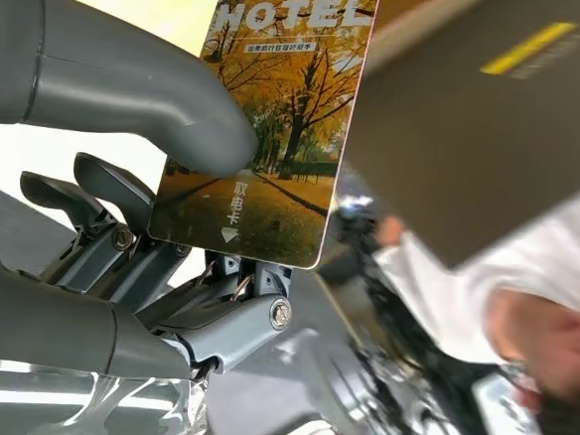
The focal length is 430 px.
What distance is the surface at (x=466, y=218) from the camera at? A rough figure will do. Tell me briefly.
It's 273 mm away.

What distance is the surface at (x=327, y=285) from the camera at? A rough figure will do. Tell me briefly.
It's 2549 mm away.

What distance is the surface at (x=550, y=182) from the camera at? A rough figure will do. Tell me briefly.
It's 267 mm away.

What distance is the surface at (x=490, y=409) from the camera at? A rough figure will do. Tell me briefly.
It's 1522 mm away.

